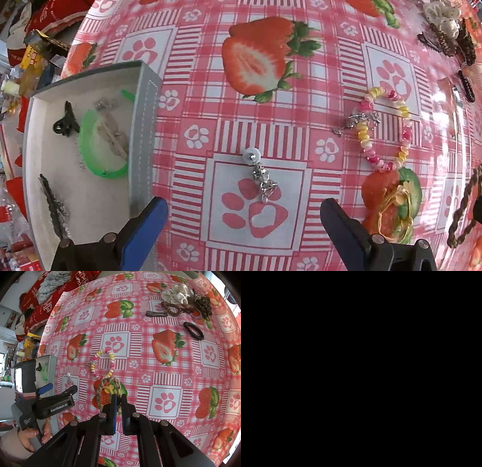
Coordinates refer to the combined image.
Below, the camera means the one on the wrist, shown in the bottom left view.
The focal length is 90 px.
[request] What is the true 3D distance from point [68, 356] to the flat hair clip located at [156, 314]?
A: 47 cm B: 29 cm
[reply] B
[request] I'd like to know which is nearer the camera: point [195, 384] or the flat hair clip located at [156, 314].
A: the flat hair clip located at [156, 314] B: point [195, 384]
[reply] B
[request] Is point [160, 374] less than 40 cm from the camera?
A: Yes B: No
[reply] A
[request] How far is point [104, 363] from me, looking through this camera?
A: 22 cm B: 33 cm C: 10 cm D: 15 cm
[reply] A
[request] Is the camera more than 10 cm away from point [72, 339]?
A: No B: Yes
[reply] B
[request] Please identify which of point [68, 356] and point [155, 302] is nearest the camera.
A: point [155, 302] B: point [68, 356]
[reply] A
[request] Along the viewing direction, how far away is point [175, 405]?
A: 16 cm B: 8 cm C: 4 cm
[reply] A
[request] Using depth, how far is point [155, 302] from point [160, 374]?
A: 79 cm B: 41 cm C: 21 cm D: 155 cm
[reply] C
